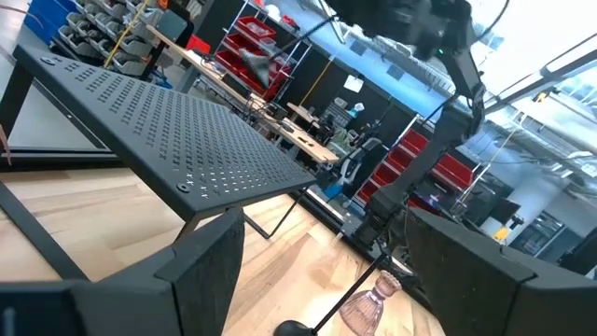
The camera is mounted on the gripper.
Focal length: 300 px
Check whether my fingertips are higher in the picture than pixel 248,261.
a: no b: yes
b
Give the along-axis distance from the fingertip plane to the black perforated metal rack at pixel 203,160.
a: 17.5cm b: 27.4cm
a
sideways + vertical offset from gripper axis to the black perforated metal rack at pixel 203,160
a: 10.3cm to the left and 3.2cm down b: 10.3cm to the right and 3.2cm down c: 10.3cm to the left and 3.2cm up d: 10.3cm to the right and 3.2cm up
a
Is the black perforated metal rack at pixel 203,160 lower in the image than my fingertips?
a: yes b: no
b
